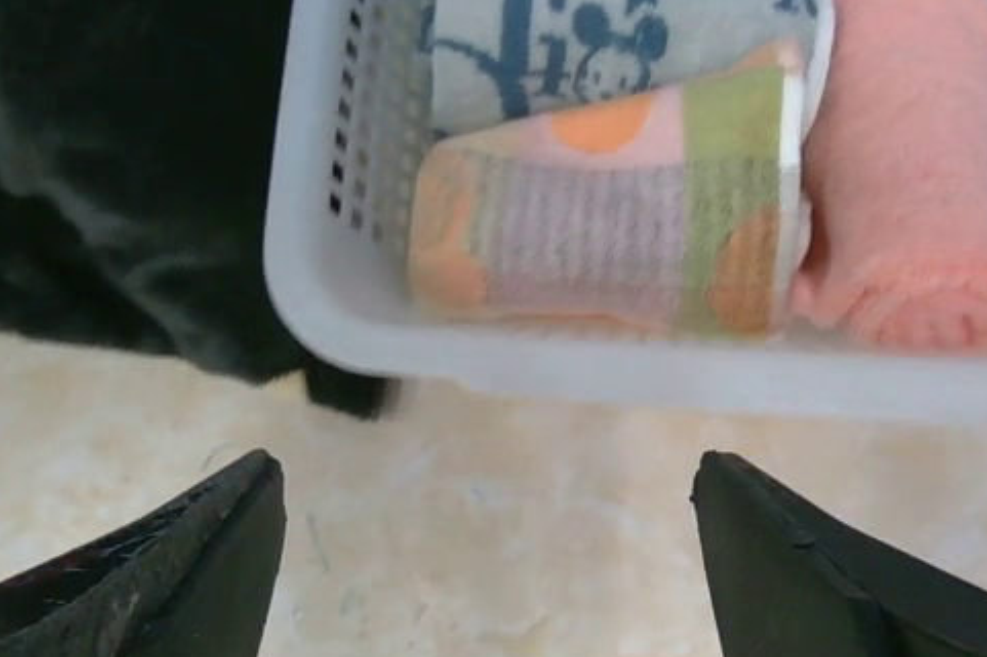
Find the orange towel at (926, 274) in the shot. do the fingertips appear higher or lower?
lower
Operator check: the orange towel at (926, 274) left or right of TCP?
right
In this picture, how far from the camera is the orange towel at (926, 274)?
10.0 in
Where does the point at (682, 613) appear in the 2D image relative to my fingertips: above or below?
below
